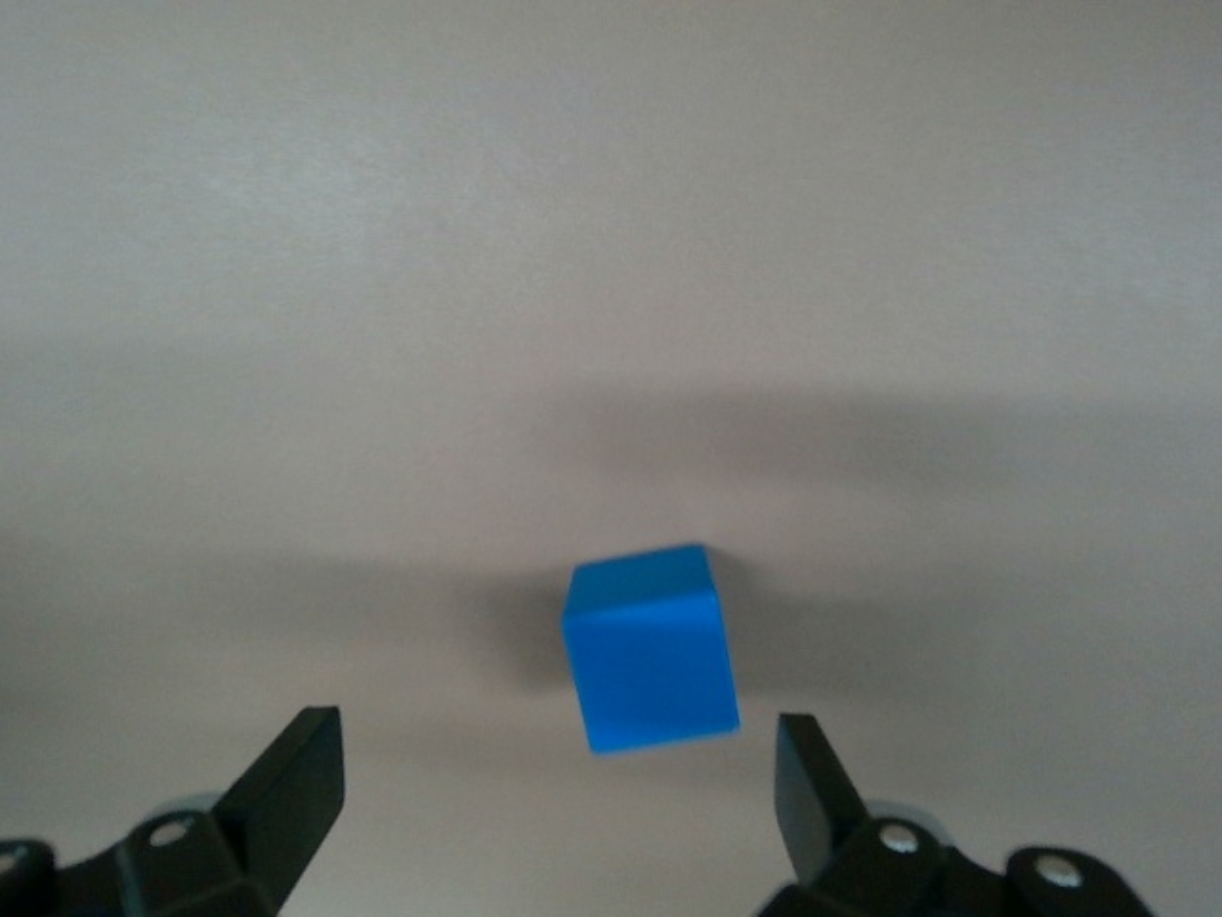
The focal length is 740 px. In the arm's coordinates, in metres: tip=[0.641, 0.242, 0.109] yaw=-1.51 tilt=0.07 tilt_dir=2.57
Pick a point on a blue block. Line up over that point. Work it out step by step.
Blue block: pixel (652, 646)
Where the gripper would land: (587, 615)
Offset right in the picture: about 0.019 m
Offset up in the picture: about -0.009 m
Picture right, in the arm's axes = (cos(yaw), sin(yaw)) = (cos(-1.51), sin(-1.51)) = (0.061, -0.998)
Picture up, in the arm's axes = (-sin(yaw), cos(yaw)) = (0.998, 0.061)
Move = offset right * picture right + offset up * picture up = 0.019 * (0.061, -0.998) + (-0.009) * (0.998, 0.061) = (-0.008, -0.020) m
Target = tip + move = (0.641, 0.242) + (-0.008, -0.020) = (0.633, 0.222) m
Length of the move = sqrt((-0.008)^2 + (-0.020)^2) = 0.022 m
Lined up before moving (within 0.02 m)? 0.022 >= 0.02, so no
